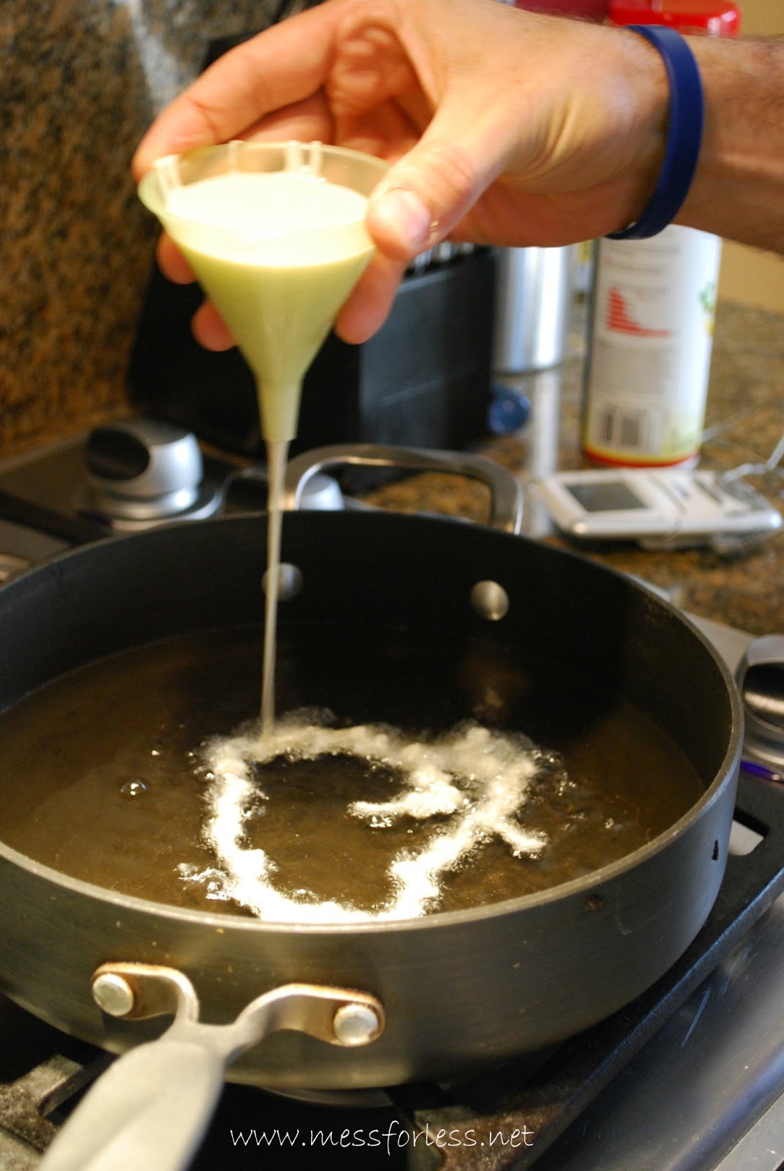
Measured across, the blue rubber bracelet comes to 1.2 centimeters.
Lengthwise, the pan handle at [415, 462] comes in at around 9.1 centimeters.
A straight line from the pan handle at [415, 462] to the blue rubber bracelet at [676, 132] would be 16.0 centimeters long.
